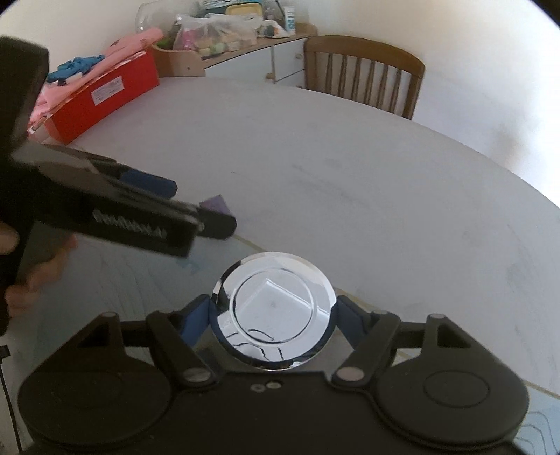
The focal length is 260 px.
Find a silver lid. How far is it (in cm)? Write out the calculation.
Position in the image: (275, 300)
Endpoints: (218, 310), (330, 310)
Size in pixels = 330 - 218 = 112 px
Real size ~ 5.6 cm
Distance from the camera = focal length * real size / size in pixels = 260 * 5.6 / 112 = 13.0 cm
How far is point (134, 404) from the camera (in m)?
0.041
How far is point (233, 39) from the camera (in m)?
0.548
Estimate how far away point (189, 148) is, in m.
0.306
